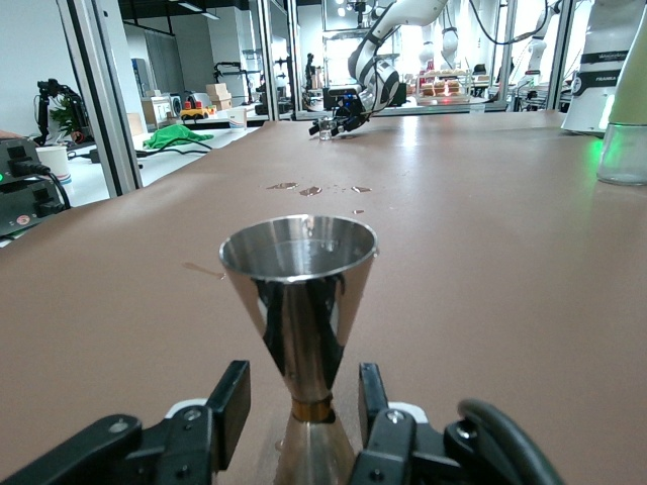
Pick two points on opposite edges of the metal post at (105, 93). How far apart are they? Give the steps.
Real span ≈ 5.0 cm
Endpoints: (84, 99), (119, 90)
Apparent span = √((119 − 84)² + (99 − 90)²) = 36 px
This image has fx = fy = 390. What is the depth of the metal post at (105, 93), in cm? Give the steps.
Distance = focal length × real span / apparent span = 390 × 5.0 / 36 = 54.2 cm
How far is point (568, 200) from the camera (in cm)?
51.7
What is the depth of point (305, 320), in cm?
10.8
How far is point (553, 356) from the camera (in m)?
0.241
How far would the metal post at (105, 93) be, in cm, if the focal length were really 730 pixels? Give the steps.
Distance = focal length × real span / apparent span = 730 × 5.0 / 36 = 101.4 cm
